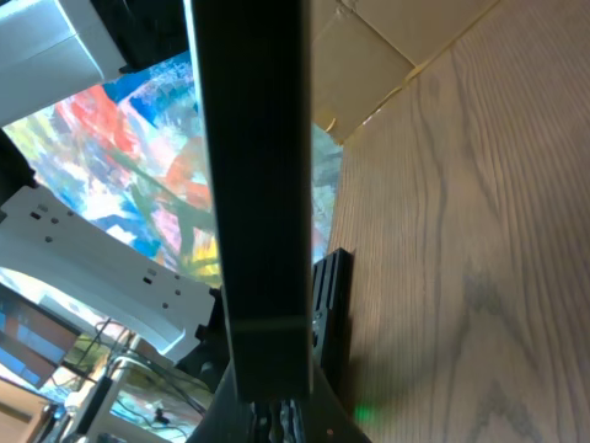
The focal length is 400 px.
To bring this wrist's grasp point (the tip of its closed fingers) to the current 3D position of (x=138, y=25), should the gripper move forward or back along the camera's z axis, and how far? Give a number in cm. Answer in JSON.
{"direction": "forward", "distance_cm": 9.1}

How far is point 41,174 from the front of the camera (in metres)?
1.123

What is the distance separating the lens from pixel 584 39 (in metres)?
0.429

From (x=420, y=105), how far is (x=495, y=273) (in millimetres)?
378

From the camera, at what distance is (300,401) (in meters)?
0.067

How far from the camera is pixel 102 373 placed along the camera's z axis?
1.355 metres

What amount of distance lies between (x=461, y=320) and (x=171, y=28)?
318mm

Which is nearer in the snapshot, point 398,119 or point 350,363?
point 350,363

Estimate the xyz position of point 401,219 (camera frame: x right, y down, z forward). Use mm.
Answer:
(133, -2, 519)

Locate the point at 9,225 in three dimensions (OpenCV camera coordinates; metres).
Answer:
(-0.222, 0.003, 0.290)

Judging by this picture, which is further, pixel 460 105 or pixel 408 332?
pixel 460 105

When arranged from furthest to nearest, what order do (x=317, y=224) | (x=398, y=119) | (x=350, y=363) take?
(x=317, y=224) > (x=398, y=119) > (x=350, y=363)

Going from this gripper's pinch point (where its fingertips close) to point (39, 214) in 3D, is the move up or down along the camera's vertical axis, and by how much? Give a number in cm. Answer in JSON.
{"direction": "up", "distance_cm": 4.0}

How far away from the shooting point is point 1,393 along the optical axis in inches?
123.26

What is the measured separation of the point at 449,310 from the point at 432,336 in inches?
1.10

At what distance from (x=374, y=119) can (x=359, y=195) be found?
208 millimetres

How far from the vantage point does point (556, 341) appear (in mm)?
283

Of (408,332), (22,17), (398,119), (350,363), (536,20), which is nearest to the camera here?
(22,17)

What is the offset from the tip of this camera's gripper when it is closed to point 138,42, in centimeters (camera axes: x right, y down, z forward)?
(-6.9, -12.2, 9.4)

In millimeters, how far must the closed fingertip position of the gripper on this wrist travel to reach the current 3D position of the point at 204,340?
275

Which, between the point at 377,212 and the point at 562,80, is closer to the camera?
the point at 562,80

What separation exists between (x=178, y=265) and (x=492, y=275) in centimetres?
111.9

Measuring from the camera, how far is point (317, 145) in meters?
0.895

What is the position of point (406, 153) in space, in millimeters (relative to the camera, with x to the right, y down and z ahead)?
(163, -101, 605)

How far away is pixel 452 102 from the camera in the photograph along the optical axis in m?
0.577

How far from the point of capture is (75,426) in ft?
4.024

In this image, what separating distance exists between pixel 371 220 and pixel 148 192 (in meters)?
0.755
